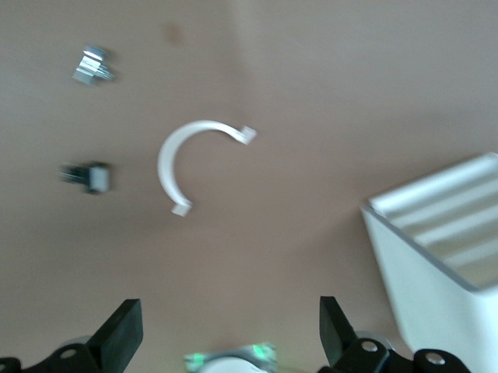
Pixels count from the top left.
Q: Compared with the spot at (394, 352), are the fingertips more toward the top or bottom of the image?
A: Top.
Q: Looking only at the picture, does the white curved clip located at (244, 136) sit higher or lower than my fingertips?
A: Higher.
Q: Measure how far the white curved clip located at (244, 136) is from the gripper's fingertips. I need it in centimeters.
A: ~38.7 cm.
